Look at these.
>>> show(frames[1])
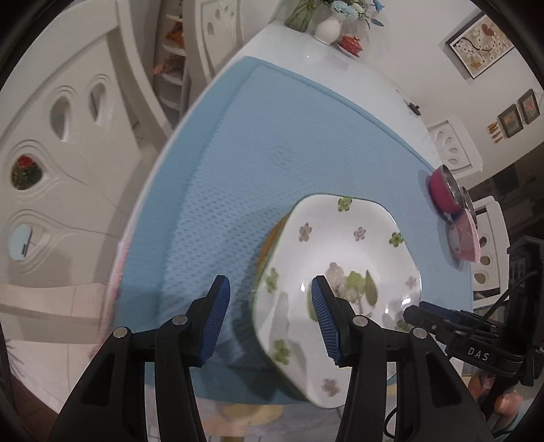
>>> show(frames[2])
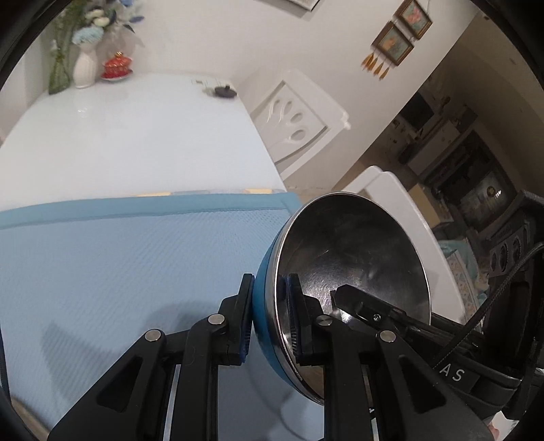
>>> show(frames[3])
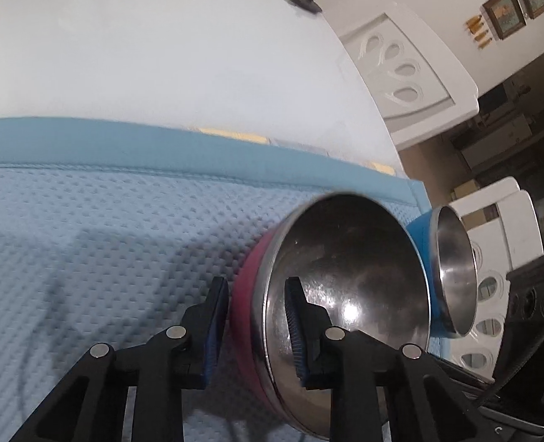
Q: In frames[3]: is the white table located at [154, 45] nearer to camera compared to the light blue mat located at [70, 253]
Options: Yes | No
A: No
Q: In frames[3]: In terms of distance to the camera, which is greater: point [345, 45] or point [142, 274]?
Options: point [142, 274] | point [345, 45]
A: point [345, 45]
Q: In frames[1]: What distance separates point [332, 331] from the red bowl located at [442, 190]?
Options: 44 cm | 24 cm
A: 44 cm
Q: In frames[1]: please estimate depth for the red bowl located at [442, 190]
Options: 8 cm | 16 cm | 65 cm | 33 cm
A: 33 cm
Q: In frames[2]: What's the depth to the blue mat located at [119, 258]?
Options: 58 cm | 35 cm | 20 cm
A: 20 cm
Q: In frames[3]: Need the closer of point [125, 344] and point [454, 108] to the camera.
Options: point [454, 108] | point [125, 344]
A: point [125, 344]
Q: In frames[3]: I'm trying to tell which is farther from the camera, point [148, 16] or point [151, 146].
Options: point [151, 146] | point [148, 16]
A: point [148, 16]
